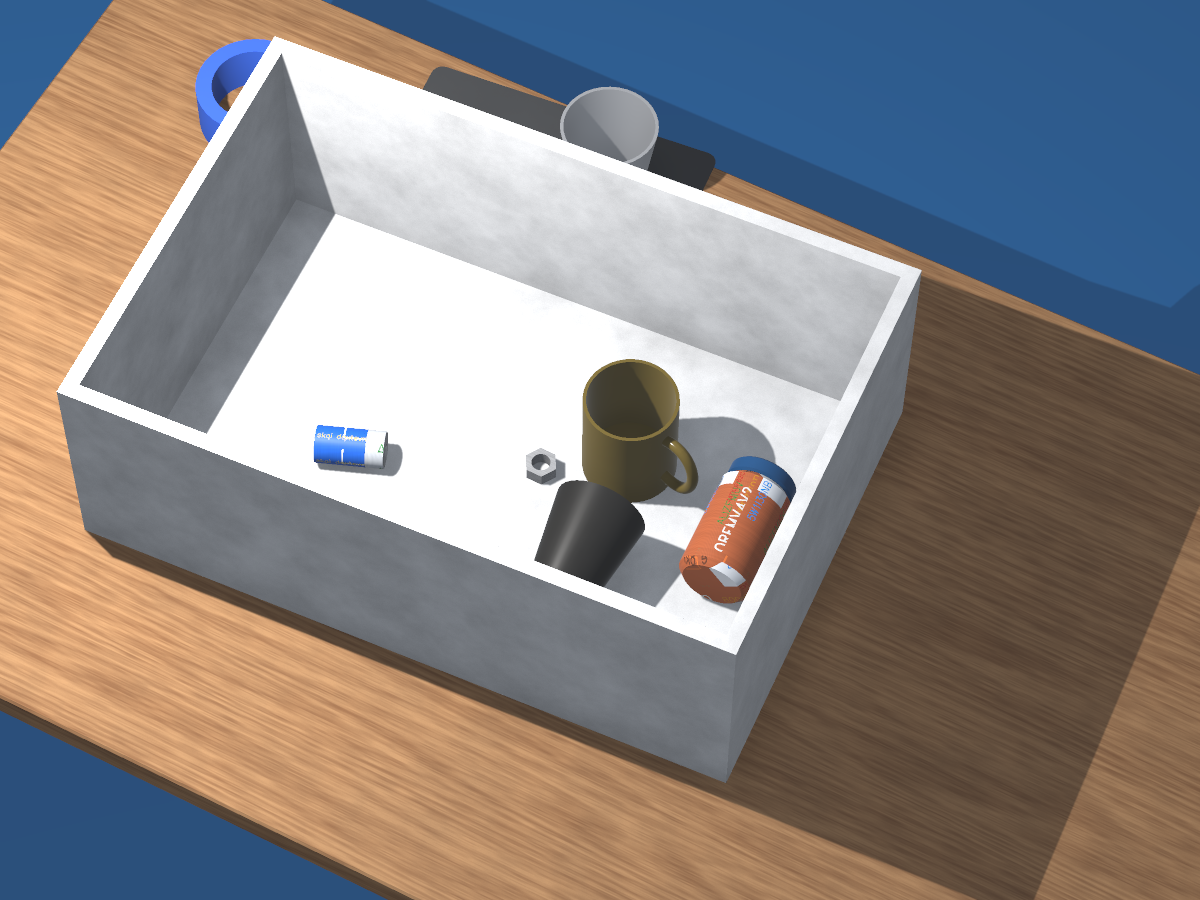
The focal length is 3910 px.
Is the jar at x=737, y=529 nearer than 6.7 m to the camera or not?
yes
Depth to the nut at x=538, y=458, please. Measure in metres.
3.40
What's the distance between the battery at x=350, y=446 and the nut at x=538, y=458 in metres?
0.16
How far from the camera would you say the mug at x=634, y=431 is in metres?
3.42
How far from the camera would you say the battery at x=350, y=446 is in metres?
3.38
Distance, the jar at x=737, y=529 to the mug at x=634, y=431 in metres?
0.17
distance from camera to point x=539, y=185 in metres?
3.37
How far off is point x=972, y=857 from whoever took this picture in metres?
3.21
